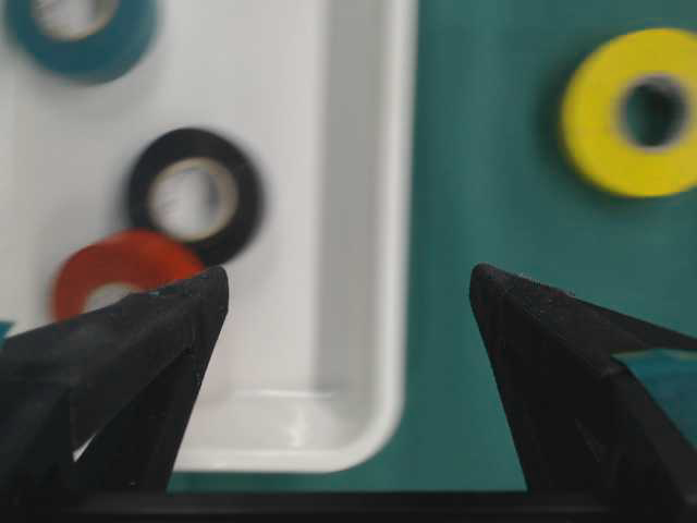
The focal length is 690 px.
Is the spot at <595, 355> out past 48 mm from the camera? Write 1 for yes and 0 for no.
1
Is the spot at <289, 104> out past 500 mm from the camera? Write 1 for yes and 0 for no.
0
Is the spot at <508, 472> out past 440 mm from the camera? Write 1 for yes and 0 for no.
0
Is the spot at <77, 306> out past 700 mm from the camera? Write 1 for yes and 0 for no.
0
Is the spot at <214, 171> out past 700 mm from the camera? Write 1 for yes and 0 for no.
0
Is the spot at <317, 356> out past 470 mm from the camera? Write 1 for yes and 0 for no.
0
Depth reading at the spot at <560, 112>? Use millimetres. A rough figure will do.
330
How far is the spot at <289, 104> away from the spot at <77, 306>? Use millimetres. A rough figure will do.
138
